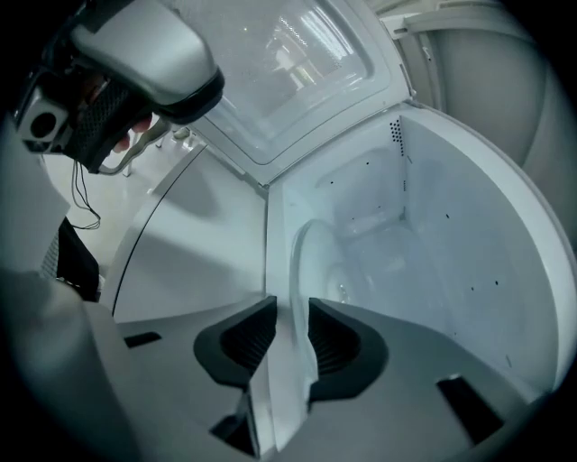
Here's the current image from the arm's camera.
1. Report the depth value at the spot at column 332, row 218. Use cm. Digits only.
27.8
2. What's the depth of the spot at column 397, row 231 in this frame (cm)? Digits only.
27.0
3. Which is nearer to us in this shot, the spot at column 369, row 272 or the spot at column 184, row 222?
spot at column 184, row 222
